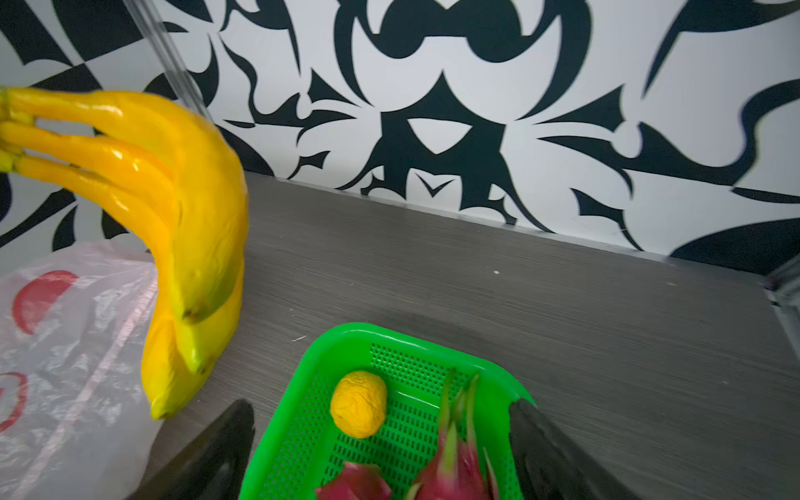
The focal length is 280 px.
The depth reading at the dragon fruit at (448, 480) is 256 mm.
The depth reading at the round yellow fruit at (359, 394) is 330 mm.
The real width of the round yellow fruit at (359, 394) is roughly 66 mm.
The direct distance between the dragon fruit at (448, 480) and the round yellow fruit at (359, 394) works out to 121 mm.
